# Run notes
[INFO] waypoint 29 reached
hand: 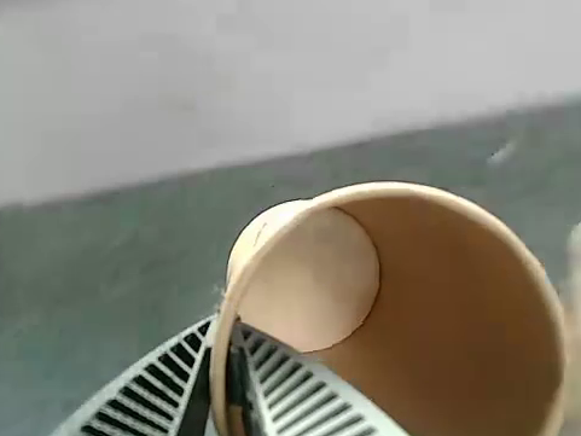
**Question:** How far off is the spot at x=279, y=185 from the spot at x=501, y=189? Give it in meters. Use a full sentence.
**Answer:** The direct distance between the spot at x=501, y=189 and the spot at x=279, y=185 works out to 0.187 metres.

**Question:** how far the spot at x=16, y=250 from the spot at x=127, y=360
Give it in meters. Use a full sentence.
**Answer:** The real-world distance between the spot at x=16, y=250 and the spot at x=127, y=360 is approximately 0.206 metres.

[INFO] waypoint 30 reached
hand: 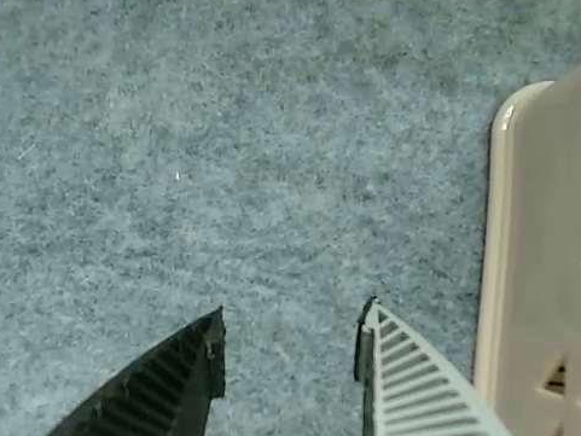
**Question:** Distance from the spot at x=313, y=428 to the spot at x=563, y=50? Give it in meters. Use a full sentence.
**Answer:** The segment joining the spot at x=563, y=50 and the spot at x=313, y=428 has a length of 0.133 metres.

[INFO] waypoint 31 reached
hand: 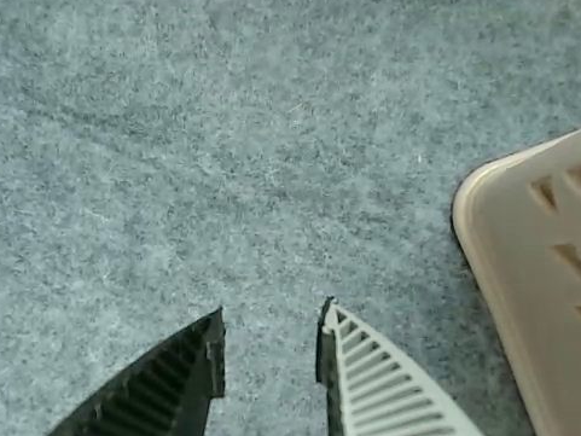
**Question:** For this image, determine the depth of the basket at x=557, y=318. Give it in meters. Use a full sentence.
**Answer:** The camera is separated from the basket at x=557, y=318 by 0.144 metres.

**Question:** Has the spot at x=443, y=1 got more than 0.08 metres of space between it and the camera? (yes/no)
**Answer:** yes

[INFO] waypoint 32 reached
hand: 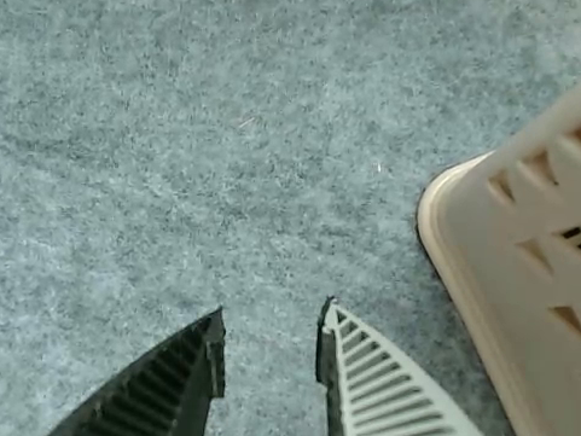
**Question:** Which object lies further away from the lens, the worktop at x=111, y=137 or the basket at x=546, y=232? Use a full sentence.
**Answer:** Depth comparison of the worktop at x=111, y=137 and the basket at x=546, y=232: the farther is the worktop.

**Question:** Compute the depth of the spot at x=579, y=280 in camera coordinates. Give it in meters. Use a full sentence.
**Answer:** Seen from the camera, the spot at x=579, y=280 lies at a depth of 0.109 metres.

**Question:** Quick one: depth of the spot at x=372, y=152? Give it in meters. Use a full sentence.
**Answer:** The spot at x=372, y=152 appears at a camera distance of 0.173 metres.

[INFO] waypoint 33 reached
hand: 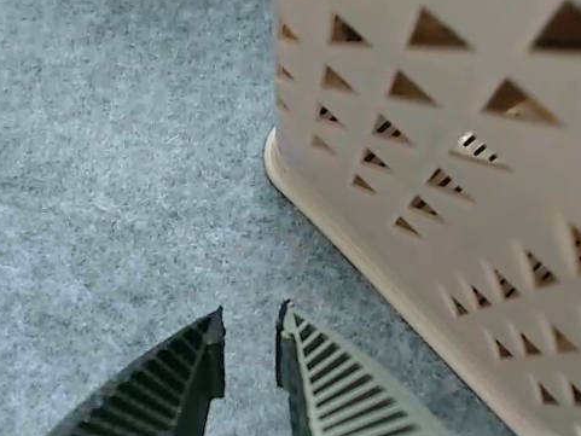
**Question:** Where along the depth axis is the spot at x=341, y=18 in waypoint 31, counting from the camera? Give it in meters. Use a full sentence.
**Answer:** The picture puts the spot at x=341, y=18 in waypoint 31 at a depth of 0.185 metres.

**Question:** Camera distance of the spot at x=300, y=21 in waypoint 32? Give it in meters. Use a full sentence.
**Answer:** The spot at x=300, y=21 in waypoint 32 has a depth from the camera of 0.181 metres.

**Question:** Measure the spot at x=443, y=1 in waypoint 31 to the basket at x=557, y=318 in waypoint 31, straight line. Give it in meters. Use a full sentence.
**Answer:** The spot at x=443, y=1 in waypoint 31 and the basket at x=557, y=318 in waypoint 31 sit about 0.108 metres from each other.

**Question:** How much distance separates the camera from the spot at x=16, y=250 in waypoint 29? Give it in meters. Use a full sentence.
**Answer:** The range from the camera to the spot at x=16, y=250 in waypoint 29 is 0.557 metres.

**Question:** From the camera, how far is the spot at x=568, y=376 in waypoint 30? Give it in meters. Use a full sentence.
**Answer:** In camera coordinates, the spot at x=568, y=376 in waypoint 30 has a depth of 0.118 metres.

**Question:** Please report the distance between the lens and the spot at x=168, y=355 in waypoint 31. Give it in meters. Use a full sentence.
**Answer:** By my estimate, the spot at x=168, y=355 in waypoint 31 is 0.111 metres from the camera.

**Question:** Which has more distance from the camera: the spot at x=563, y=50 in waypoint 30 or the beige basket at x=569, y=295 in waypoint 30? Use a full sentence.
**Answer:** Between the beige basket at x=569, y=295 in waypoint 30 and the spot at x=563, y=50 in waypoint 30, the greater distance from the camera belongs to the spot at x=563, y=50 in waypoint 30.

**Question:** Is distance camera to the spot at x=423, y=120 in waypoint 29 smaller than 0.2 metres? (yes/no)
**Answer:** no

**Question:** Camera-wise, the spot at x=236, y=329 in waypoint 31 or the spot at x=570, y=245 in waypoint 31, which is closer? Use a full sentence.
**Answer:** From the camera's viewpoint, the closer of the spot at x=236, y=329 in waypoint 31 and the spot at x=570, y=245 in waypoint 31 is the spot at x=570, y=245 in waypoint 31.

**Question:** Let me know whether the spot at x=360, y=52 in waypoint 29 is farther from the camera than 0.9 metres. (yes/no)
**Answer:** no

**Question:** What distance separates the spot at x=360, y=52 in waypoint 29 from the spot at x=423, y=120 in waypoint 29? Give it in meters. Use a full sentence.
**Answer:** The 3D distance between the spot at x=360, y=52 in waypoint 29 and the spot at x=423, y=120 in waypoint 29 comes to 0.089 metres.

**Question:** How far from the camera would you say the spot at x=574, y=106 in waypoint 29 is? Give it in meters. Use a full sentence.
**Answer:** The spot at x=574, y=106 in waypoint 29 lies at roughly 0.469 metres from the camera.

